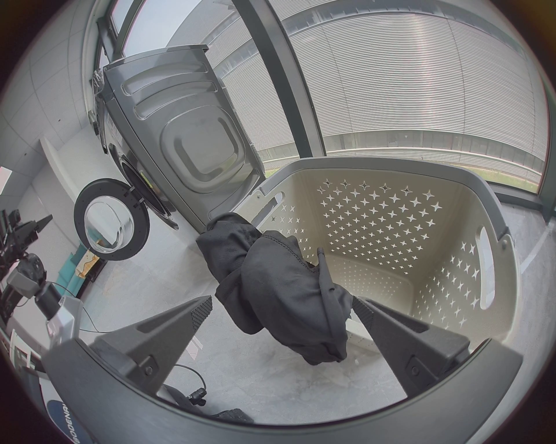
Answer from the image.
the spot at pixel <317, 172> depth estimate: 31 cm
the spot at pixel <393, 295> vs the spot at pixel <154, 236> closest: the spot at pixel <393, 295>
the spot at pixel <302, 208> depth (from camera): 38 cm
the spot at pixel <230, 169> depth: 50 cm
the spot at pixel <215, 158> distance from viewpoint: 45 cm
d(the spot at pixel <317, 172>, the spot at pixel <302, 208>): 10 cm
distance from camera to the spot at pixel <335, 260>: 49 cm
